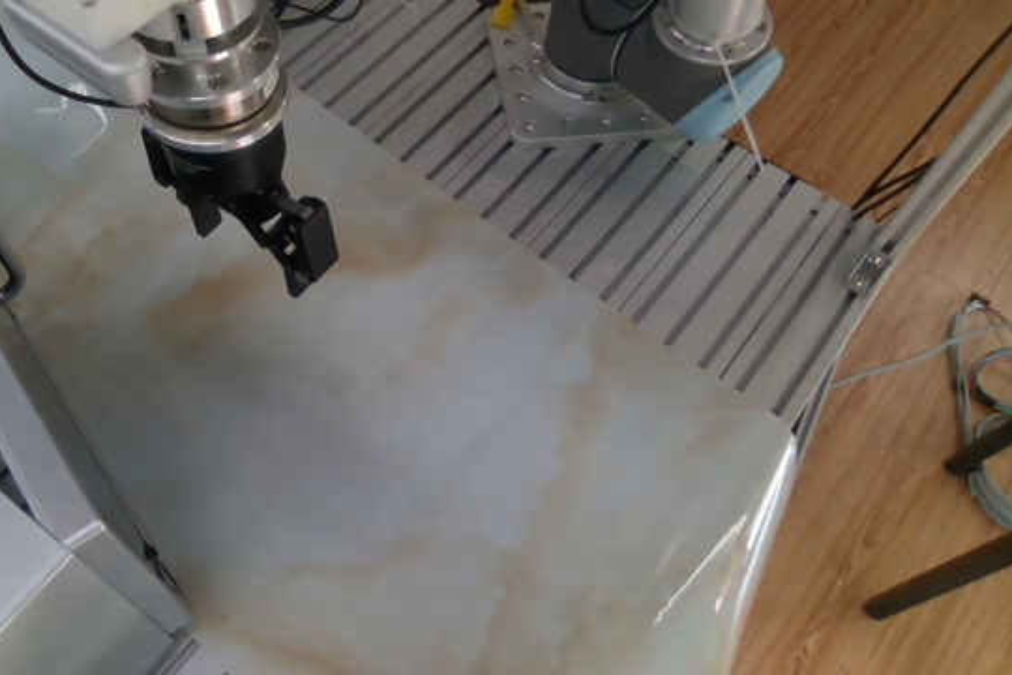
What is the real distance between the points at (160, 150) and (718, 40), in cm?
53.2
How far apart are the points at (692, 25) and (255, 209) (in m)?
0.488
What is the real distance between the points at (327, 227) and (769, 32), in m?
0.530
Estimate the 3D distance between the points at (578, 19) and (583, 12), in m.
0.012
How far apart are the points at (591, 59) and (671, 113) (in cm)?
12.0
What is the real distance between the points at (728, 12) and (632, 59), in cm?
13.5
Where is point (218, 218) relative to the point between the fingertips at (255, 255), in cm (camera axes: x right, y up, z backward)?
-3.1, 3.0, -1.2
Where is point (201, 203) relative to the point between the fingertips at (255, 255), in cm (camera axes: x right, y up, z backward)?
-3.7, 3.7, 1.6
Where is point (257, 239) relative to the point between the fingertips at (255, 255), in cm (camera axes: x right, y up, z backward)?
1.5, 0.4, 7.2
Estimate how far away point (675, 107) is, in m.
0.892
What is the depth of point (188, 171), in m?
0.520
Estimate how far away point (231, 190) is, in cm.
52.9
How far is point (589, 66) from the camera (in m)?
0.977
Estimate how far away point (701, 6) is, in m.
0.788
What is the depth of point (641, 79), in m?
0.908
